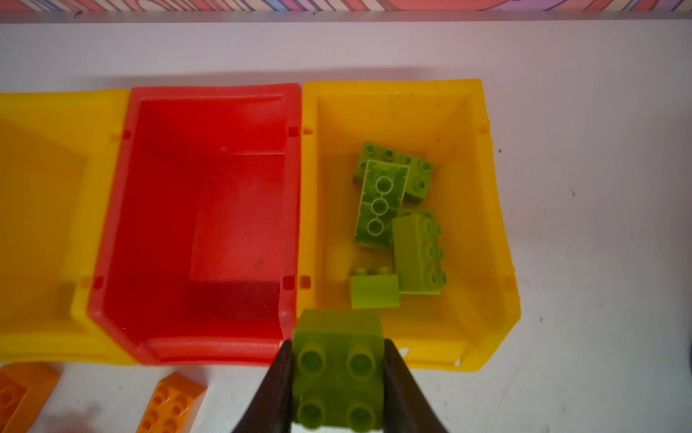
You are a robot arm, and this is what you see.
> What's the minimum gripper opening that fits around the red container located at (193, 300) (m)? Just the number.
0.12
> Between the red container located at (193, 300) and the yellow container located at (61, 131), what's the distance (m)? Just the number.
0.16
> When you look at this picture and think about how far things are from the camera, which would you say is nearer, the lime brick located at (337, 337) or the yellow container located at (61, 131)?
lime brick
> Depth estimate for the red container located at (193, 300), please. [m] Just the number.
0.21
